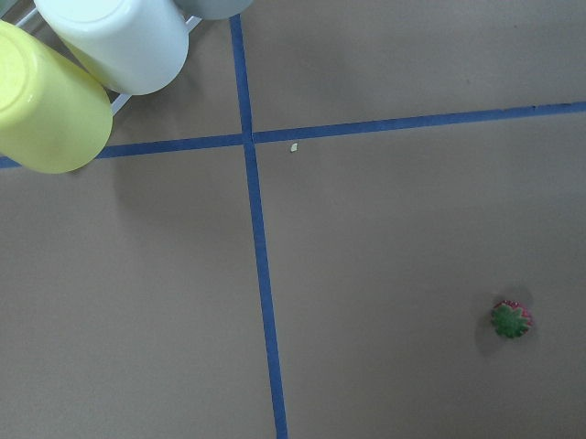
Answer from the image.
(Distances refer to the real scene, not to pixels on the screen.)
As the crow flies, pixel (526, 262) to pixel (440, 243) is 8.1 cm.
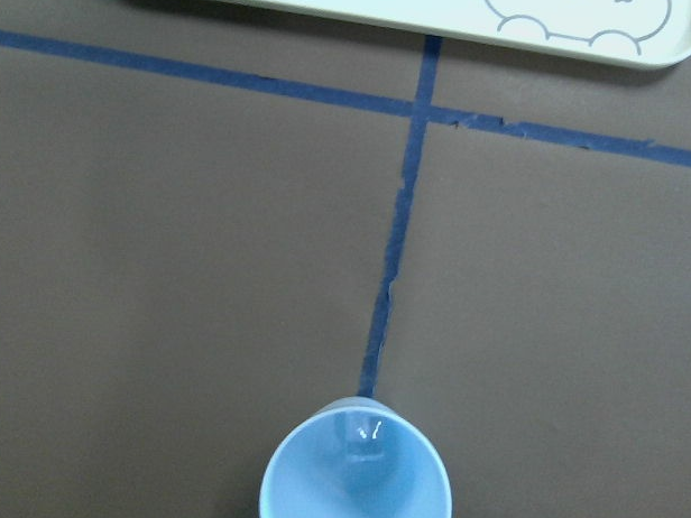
As the crow flies, pixel (144, 293) to pixel (648, 133) is 30.8 cm.
